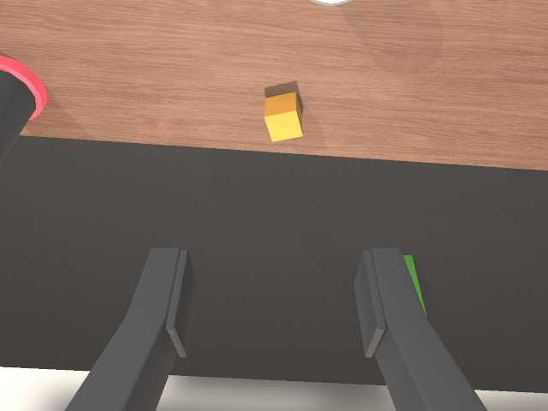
the surface at (198, 116) depth from viewpoint	0.57 metres
the cube at (283, 116) camera depth	0.51 metres
distance from the cube at (283, 116) to the surface at (321, 178)	1.48 metres
depth of the surface at (133, 156)	1.90 metres
viewer distance to the surface at (35, 6)	0.46 metres
measured distance the surface at (189, 235) to the surface at (133, 156)	0.66 metres
